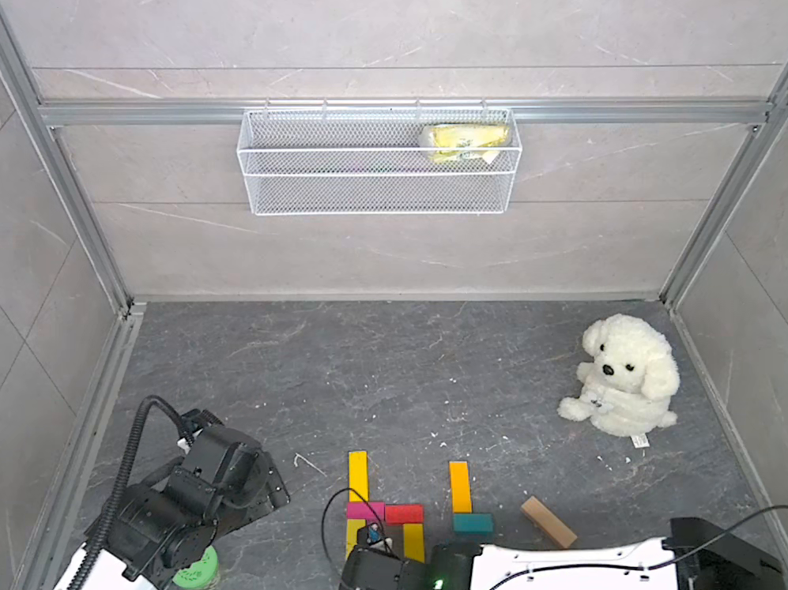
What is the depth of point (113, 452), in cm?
100.6
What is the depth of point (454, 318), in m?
1.203
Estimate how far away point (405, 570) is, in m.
0.612
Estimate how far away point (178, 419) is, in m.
0.638
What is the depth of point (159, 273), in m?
1.223
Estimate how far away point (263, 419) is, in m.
1.047
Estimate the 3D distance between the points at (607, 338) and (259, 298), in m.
0.711
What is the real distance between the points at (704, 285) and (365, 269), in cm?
70.7
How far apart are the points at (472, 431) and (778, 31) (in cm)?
77.3
